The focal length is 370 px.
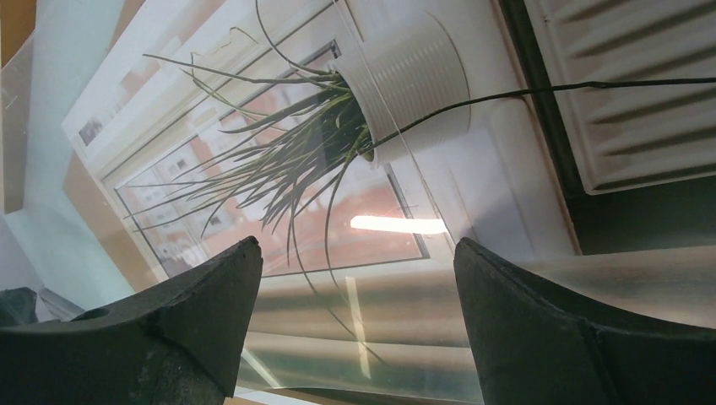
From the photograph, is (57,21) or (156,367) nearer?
(156,367)

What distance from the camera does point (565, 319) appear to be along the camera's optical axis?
0.071 metres

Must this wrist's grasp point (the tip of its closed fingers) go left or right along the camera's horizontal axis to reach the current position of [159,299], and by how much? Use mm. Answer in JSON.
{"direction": "left", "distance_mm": 45}

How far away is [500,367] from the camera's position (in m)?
0.101

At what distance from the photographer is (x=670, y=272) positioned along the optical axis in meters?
0.113

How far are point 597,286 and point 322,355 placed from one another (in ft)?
0.585

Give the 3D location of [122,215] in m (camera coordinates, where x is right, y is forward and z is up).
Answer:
(-0.215, 0.324, -0.012)

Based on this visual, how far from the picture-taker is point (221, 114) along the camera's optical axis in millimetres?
195

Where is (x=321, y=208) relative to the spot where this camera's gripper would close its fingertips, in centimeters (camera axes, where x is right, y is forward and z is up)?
(-1.9, 3.5, 1.4)

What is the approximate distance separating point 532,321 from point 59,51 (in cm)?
34.7

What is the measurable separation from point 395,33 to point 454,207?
0.069 metres

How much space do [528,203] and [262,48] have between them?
0.128m

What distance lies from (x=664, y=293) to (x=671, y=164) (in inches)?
1.73

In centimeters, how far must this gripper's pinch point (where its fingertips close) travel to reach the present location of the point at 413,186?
3.3

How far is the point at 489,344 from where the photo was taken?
0.360 feet

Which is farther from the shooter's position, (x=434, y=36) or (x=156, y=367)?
(x=434, y=36)

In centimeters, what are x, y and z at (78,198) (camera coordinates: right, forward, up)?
(-28.7, 36.6, 0.4)

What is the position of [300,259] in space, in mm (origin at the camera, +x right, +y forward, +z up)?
(-36, 212, -33)

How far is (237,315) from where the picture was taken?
0.119m

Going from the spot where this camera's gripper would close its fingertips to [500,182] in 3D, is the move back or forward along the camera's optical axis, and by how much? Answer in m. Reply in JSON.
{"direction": "back", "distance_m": 0.020}

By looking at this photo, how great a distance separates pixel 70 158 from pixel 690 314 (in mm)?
445

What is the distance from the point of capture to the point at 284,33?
0.151 meters

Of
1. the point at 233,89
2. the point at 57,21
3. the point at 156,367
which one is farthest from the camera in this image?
the point at 57,21

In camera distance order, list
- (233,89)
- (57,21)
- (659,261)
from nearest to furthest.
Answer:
(659,261) < (233,89) < (57,21)

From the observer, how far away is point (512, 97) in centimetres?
11.6

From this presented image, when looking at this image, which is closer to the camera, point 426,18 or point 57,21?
point 426,18

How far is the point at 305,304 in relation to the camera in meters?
0.230
